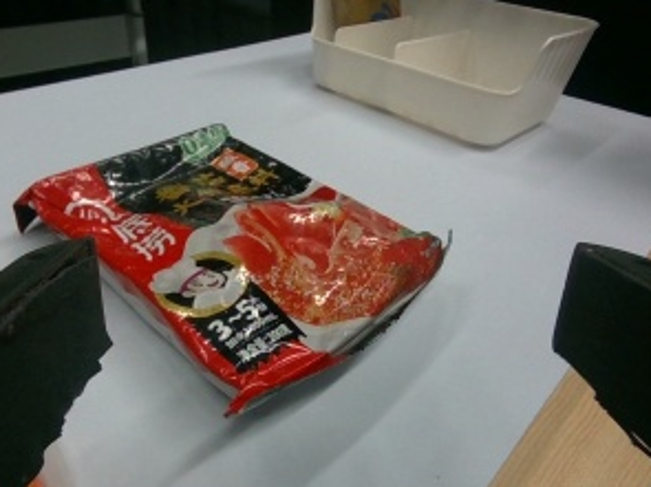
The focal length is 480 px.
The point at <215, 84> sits 0.496 meters from the camera.
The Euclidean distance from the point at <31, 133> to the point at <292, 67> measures 0.306 meters.
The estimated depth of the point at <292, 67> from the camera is 0.568 meters.
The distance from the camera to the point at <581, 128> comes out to 0.482 meters.
